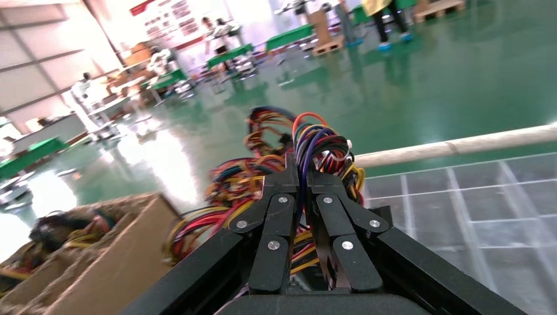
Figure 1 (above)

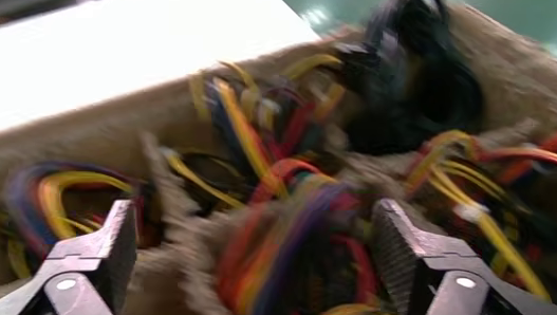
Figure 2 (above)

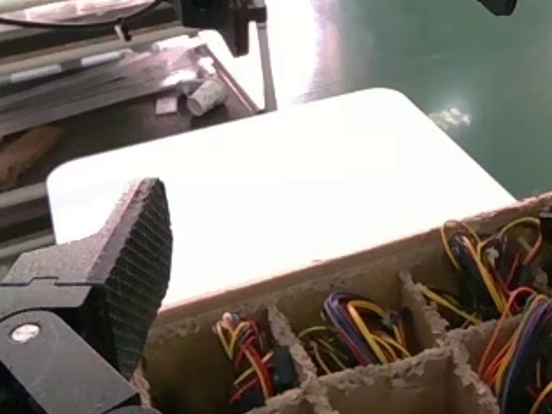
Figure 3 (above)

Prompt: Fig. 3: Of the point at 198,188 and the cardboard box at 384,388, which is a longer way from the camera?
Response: point at 198,188

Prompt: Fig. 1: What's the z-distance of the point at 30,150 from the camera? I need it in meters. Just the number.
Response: 4.518

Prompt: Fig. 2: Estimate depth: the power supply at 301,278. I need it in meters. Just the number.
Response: 0.180

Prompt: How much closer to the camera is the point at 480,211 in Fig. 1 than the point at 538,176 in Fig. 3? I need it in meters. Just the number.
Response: 1.754

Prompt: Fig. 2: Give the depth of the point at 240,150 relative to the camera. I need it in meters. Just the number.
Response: 0.217

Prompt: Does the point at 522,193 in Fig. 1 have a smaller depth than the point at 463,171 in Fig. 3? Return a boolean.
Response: True

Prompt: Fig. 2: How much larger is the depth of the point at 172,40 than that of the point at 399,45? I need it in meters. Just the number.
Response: 0.482

